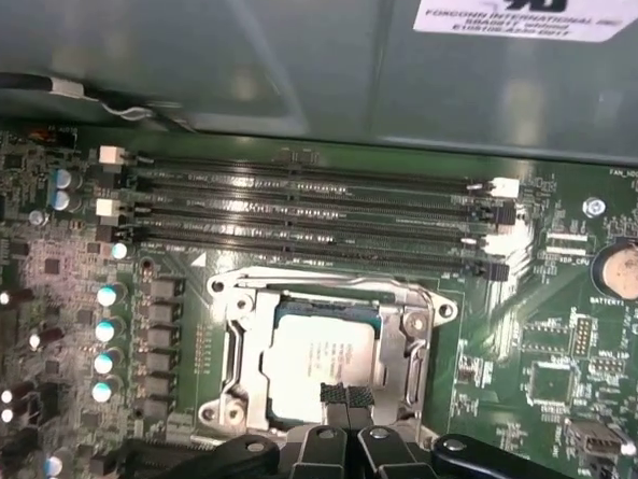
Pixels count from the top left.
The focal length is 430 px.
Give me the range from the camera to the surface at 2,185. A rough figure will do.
Approx. 0.19 m.

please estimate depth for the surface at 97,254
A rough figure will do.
Approx. 0.19 m.

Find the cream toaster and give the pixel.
I can't find the cream toaster in this picture.

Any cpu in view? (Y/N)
Y.

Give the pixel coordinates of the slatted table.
This photo doesn't show any slatted table.

